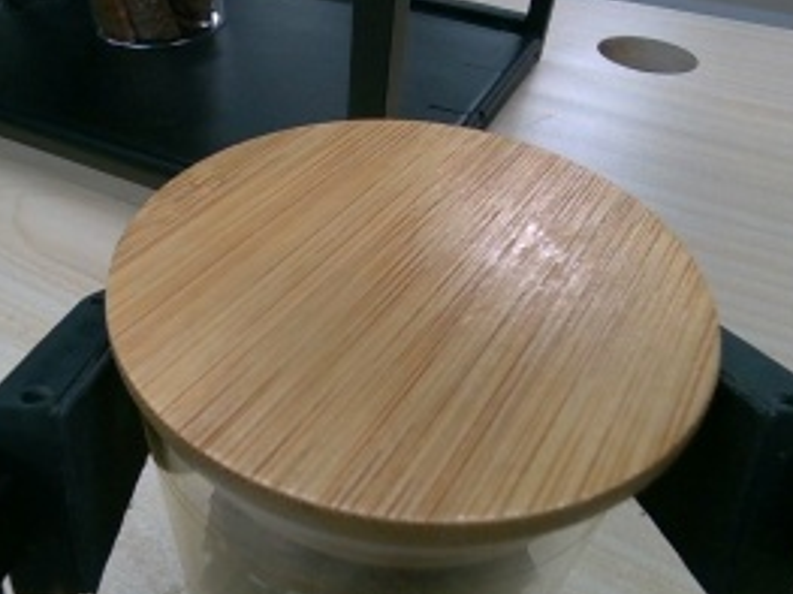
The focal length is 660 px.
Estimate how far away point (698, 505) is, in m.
0.070
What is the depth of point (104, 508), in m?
0.072
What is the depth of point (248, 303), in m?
0.061
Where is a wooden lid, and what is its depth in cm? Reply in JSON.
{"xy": [414, 315], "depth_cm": 6.0}
